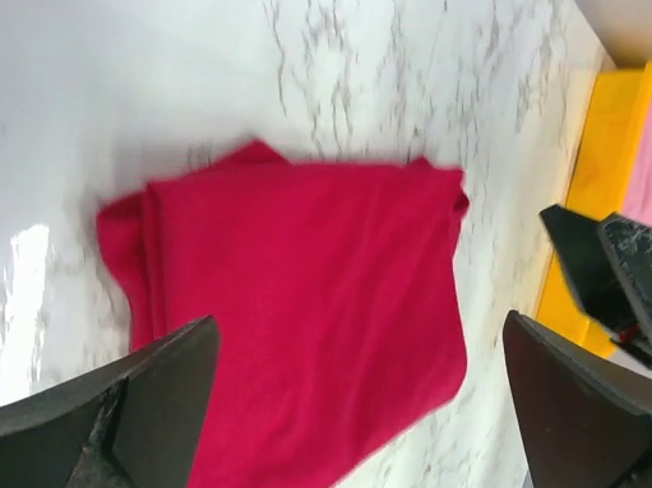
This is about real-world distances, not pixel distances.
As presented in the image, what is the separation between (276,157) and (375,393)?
17.2 centimetres

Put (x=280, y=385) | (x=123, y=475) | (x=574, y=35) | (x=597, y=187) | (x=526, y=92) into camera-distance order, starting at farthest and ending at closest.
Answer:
(x=597, y=187) > (x=574, y=35) > (x=526, y=92) > (x=280, y=385) > (x=123, y=475)

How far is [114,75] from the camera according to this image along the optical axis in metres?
0.196

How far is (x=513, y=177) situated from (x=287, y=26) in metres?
0.291

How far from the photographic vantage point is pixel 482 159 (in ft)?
1.336

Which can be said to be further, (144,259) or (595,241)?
(595,241)

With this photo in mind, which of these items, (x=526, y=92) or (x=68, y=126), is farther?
(x=526, y=92)

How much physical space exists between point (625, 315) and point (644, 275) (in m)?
0.091

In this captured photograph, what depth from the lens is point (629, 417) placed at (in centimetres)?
7.3

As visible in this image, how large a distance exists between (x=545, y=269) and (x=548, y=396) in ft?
1.696

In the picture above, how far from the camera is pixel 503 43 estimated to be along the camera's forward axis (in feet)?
1.268

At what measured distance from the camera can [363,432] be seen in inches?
12.56

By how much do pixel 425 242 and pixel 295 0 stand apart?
0.541 ft

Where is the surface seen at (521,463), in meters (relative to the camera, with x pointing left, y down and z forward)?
(-0.297, 0.335, 0.727)

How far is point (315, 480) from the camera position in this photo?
29.1 cm

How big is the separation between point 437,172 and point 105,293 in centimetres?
21.1

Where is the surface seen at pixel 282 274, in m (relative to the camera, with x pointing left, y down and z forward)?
(0.021, 0.015, 0.250)

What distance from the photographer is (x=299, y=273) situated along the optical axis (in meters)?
0.260

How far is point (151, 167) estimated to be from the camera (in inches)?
8.43

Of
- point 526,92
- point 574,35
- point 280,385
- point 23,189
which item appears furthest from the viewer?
point 574,35

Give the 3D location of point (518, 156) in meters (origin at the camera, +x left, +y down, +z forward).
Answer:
(-0.178, -0.082, 0.453)

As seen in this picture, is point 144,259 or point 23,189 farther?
point 144,259

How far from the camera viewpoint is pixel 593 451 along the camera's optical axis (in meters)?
0.085
